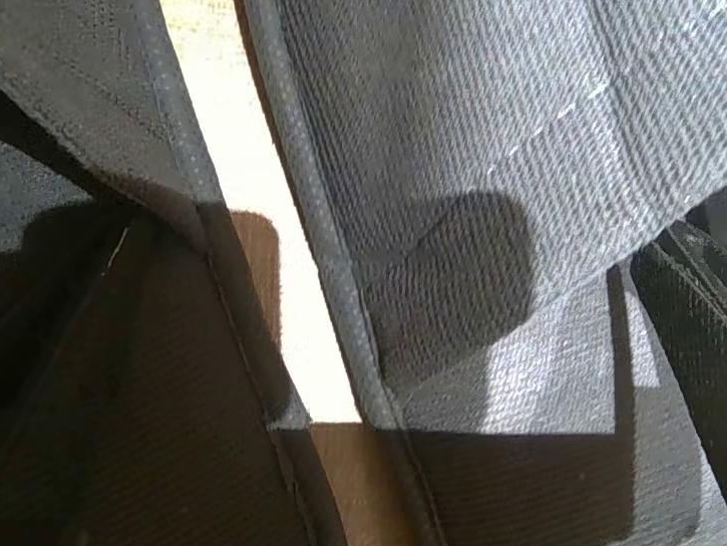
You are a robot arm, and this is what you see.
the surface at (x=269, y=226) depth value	11.7 centimeters
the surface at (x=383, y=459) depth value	10.7 centimeters
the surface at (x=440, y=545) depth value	10.3 centimeters
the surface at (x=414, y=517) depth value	10.6 centimeters
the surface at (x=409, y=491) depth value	10.5 centimeters
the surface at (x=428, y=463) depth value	10.2 centimeters
